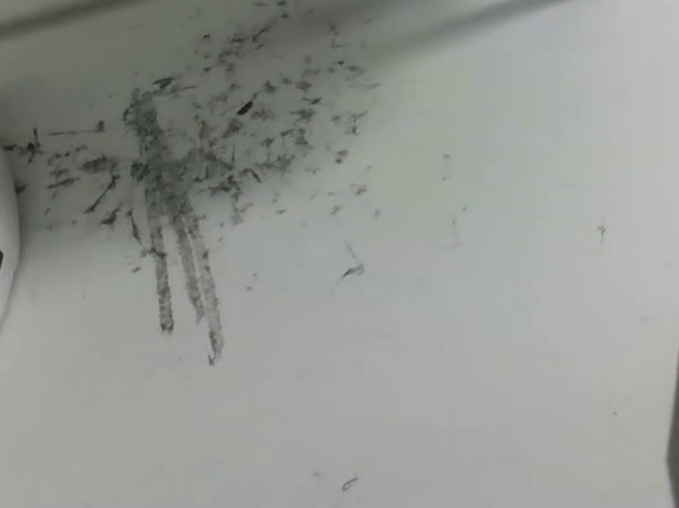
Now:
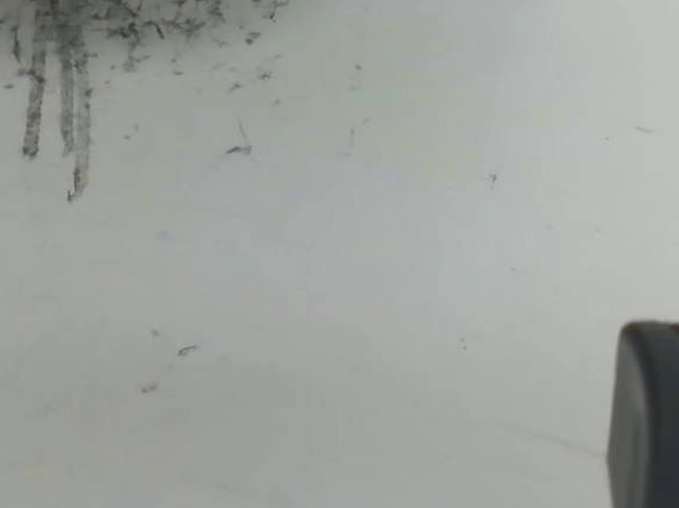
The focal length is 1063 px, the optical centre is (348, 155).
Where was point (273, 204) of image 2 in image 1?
[396, 316]
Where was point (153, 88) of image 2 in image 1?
[262, 233]
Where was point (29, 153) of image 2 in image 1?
[167, 327]
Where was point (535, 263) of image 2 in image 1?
[663, 306]
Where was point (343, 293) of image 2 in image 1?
[482, 387]
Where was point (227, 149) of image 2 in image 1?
[342, 273]
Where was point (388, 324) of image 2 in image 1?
[532, 407]
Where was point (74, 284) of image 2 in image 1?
[233, 444]
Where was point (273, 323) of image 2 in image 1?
[422, 435]
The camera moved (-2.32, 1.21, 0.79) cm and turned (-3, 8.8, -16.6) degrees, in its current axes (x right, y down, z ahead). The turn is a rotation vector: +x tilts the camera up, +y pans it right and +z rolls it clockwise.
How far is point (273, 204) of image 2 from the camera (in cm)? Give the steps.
In image 1: (396, 316)
Lens distortion: small
Without the rotation = (396, 316) rotated by (3, -8.8, 16.6) degrees = (194, 245)
Disparity in x = 194 − 273 = -79 px
Pixels from centre = 194 − 348 = -154 px
Depth = (focal length × move right − pixels from centre × move ahead) ÷ disparity = (1063 × (-2.32) − (-154) × 0.79) ÷ (-79) = (-2466.16 − (-121.66)) ÷ (-79) = -2344.5 ÷ (-79) = 29.7 cm
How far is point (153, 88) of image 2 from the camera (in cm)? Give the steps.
In image 1: (262, 233)
Lens distortion: small
Without the rotation = (262, 233) rotated by (3, -8.8, 16.6) degrees = (86, 127)
Disparity in x = 86 − 153 = -67 px
Pixels from centre = 86 − 348 = -262 px
Depth = (focal length × move right − pixels from centre × move ahead) ÷ disparity = (1063 × (-2.32) − (-262) × 0.79) ÷ (-67) = (-2466.16 − (-206.98)) ÷ (-67) = -2259.18 ÷ (-67) = 33.7 cm
